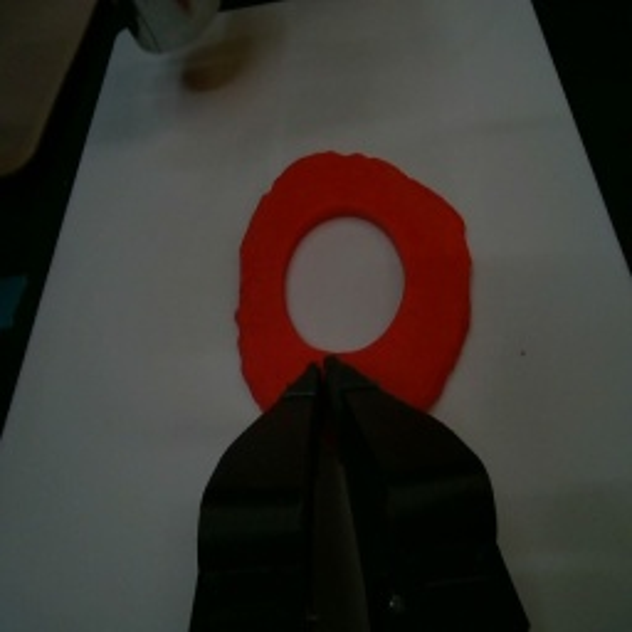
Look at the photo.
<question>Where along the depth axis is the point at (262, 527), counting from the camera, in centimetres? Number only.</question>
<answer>7.0</answer>
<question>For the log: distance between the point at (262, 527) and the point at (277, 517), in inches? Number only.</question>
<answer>0.1</answer>
